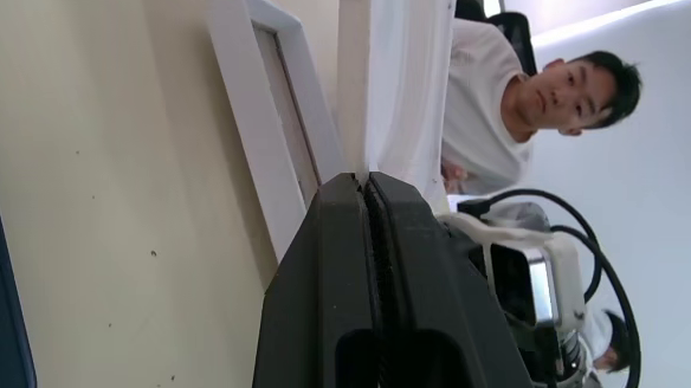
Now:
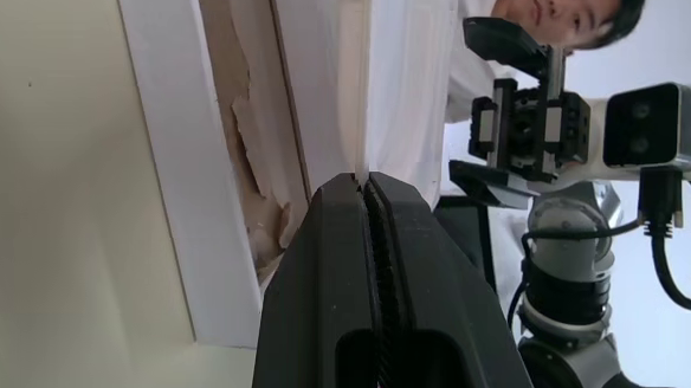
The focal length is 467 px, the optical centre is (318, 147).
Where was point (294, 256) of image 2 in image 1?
on the gripper
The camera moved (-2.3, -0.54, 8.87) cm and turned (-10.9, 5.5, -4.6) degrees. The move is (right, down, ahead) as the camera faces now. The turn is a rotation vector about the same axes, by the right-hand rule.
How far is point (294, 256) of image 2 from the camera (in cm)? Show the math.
In image 1: it moves with the camera, so can't triangulate
Estimated depth ≈ 7.1 cm
